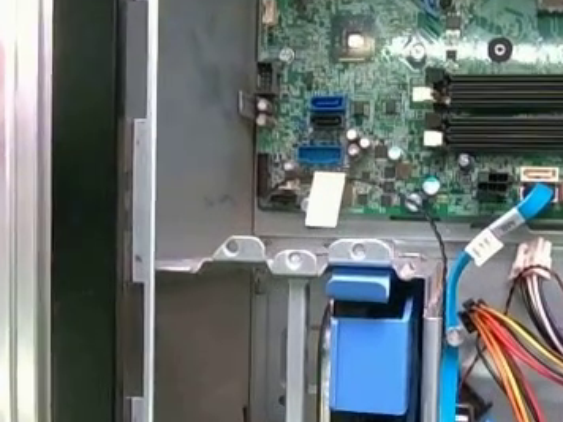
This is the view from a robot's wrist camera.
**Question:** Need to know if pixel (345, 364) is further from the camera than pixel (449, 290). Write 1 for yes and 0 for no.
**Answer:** 0

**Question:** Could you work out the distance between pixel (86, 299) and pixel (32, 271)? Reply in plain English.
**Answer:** A straight line from pixel (86, 299) to pixel (32, 271) would be 9.1 in long.

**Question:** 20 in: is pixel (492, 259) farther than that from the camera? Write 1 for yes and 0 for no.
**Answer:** 0

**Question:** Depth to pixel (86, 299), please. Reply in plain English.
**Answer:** Pixel (86, 299) is at a depth of 6.9 in.

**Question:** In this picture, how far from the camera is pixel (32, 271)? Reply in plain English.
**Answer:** Measured from the camera, pixel (32, 271) is 15.2 in away.

